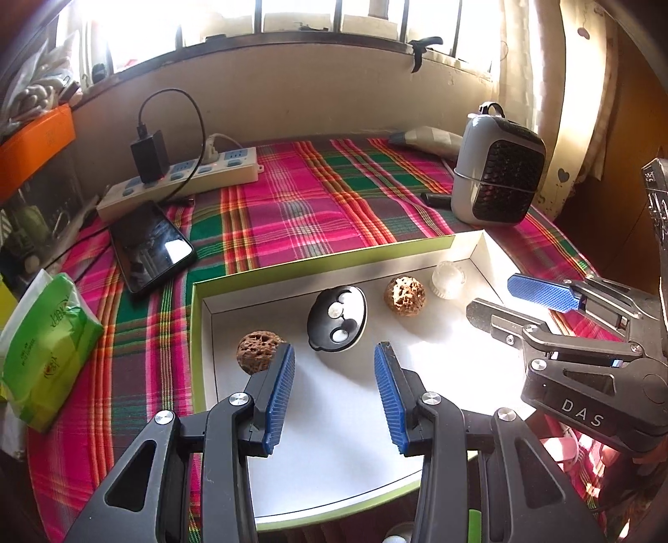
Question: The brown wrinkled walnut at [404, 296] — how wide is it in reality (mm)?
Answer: 29 millimetres

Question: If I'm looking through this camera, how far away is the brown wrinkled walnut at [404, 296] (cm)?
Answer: 17 centimetres

